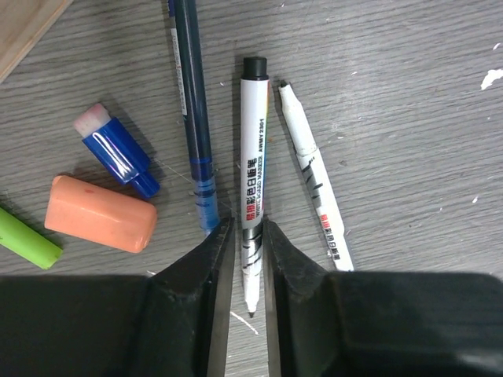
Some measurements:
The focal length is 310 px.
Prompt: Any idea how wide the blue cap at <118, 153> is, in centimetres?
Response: 1.5 centimetres.

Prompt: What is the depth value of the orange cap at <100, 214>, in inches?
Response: 4.8 inches.

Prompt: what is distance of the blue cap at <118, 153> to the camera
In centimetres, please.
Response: 11.7 centimetres.

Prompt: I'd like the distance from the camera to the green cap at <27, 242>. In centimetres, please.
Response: 13.2 centimetres.

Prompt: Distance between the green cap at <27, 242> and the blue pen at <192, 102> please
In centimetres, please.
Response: 9.5 centimetres.

